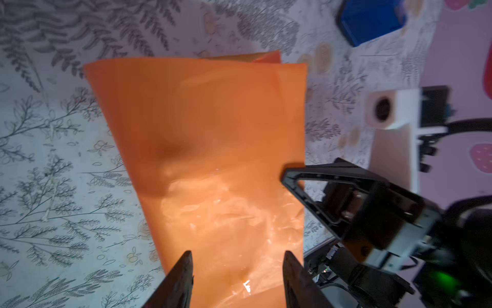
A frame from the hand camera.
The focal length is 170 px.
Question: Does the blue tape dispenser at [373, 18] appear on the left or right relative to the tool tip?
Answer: right

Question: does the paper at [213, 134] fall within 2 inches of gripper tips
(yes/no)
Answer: no

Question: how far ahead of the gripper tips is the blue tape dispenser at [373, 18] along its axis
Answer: around 8.3 inches

